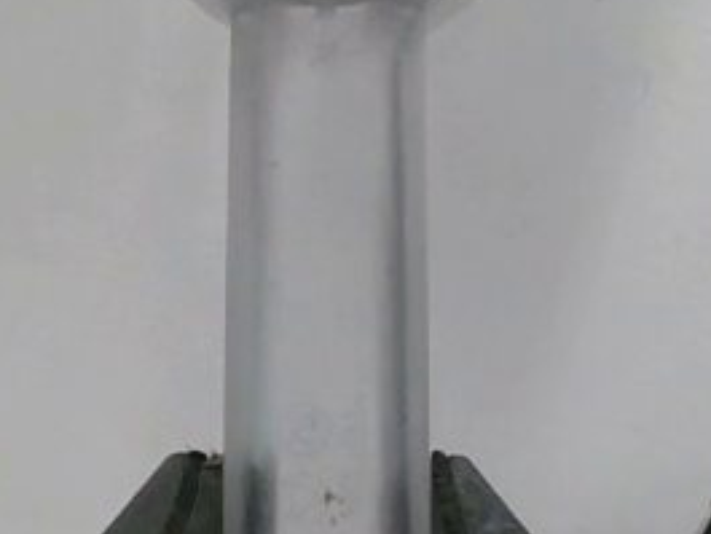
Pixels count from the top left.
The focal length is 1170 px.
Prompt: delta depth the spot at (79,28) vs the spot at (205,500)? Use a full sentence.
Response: Subtracting the depth of the spot at (205,500) from that of the spot at (79,28) gives 18.4 cm.

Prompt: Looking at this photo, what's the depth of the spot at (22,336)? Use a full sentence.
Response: Along the camera's viewing axis, the spot at (22,336) is 35.9 cm out.

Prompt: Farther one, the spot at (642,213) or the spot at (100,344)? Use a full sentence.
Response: When the spot at (642,213) and the spot at (100,344) are compared by camera distance, the farther is the spot at (100,344).

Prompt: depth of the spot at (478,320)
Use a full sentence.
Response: From the viewpoint of this photo, the spot at (478,320) is 32.7 cm away.

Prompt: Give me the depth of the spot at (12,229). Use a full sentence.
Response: In camera coordinates, the spot at (12,229) has a depth of 34.0 cm.

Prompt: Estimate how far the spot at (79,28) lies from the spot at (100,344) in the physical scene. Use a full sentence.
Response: The distance separating the spot at (100,344) and the spot at (79,28) is roughly 9.9 cm.

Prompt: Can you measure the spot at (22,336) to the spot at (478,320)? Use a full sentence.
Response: The estimated distance from the spot at (478,320) to the spot at (22,336) is 14.1 cm.

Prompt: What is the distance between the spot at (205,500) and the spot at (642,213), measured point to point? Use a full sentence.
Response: The spot at (205,500) and the spot at (642,213) are 20.5 cm apart.

